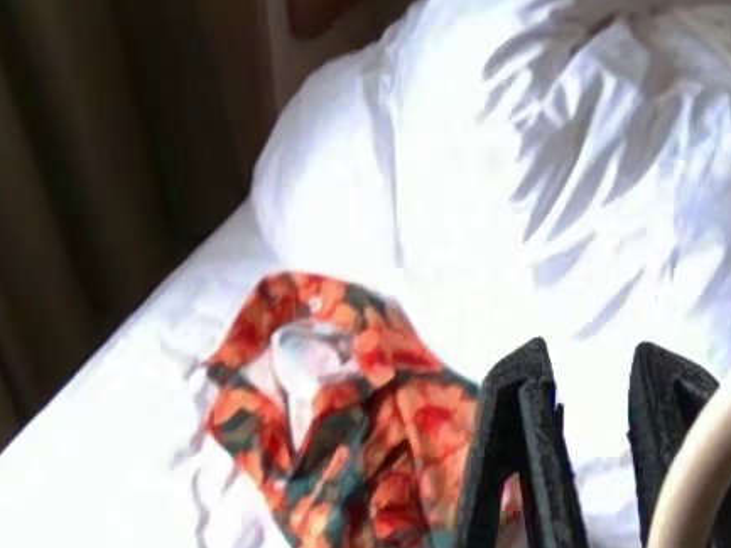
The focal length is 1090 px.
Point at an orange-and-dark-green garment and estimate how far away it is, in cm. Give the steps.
Position in the image: (357, 486)
Opposite edges: (267, 500), (424, 347)
Size in the image = √((424 − 267)² + (500 − 347)²) = 219 px
Physical size ≈ 22.6 cm
Distance = focal length × physical size / size in the image = 1090 × 22.6 / 219 = 112.5 cm
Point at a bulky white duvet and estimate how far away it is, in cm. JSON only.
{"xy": [590, 166], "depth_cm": 101.7}
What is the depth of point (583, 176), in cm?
101.8
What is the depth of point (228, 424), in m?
1.182
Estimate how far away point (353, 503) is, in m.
1.039
